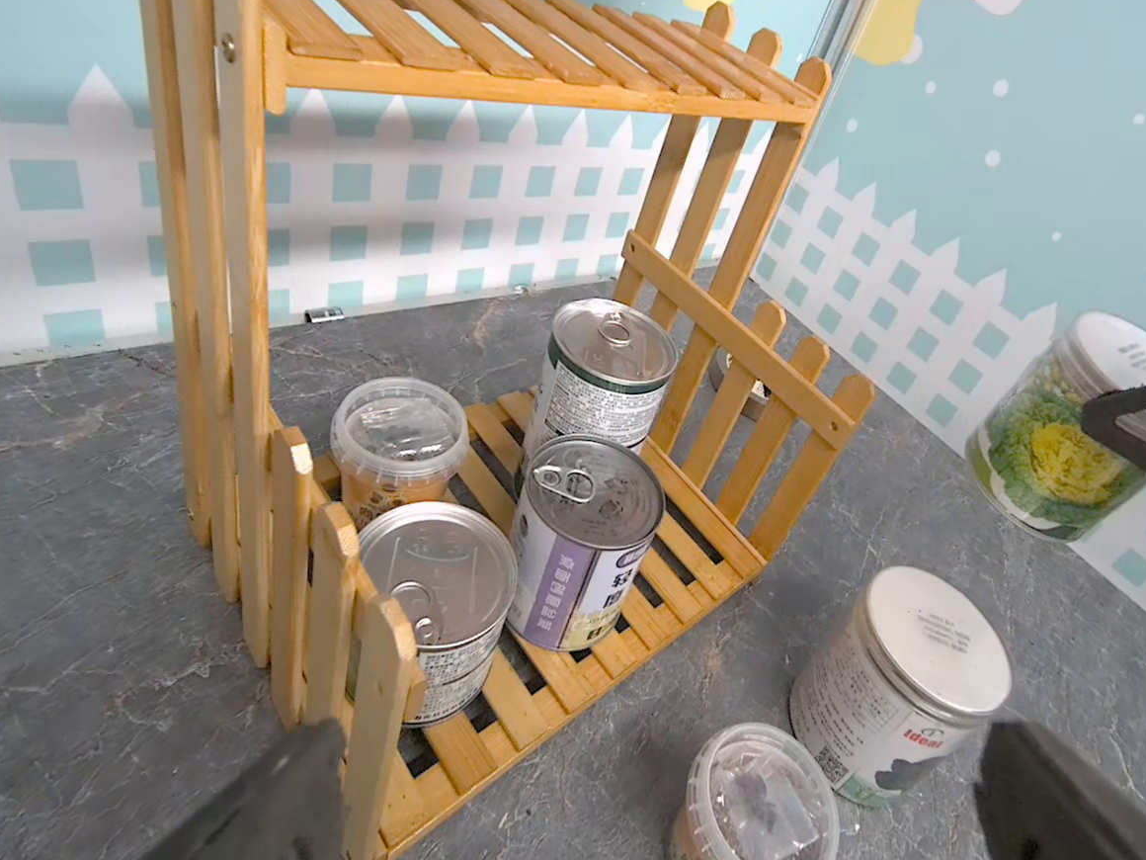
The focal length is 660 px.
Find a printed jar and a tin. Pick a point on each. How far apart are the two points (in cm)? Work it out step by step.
Printed jar: at (912, 678), depth ~ 32.7 cm
Tin: at (589, 514), depth ~ 33.1 cm
Gap across the image ~ 17.7 cm
Depth gap = 33.1 - 32.7 = 0.4 cm
Total distance = sqrt(gap across the image**2 + depth gap**2) = sqrt(17.7**2 + 0.4**2) = 17.7 cm
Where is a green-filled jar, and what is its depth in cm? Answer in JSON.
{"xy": [1056, 480], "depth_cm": 36.7}
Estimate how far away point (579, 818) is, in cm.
32.1
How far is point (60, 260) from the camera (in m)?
0.42
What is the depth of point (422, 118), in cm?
53.1
